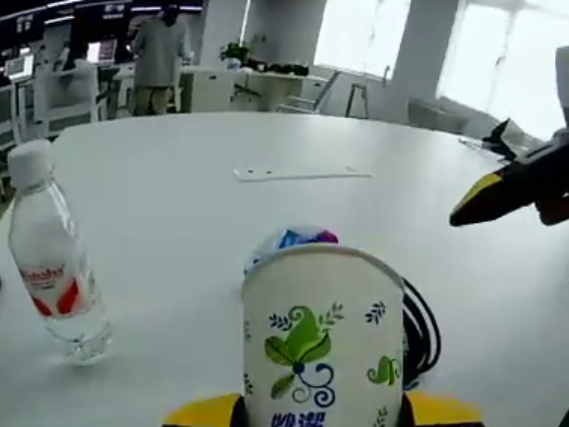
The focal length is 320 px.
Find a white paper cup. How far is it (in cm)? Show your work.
Position in the image: (322, 304)
Edge pixels: (243, 361), (402, 361)
Size in pixels = 402 - 243 = 159 px
Physical size ~ 5.6 cm
Depth = focal length * physical size / size in pixels = 320 * 5.6 / 159 = 11.3 cm
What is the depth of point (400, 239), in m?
0.469
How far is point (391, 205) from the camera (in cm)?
56.3
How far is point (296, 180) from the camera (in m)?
0.578
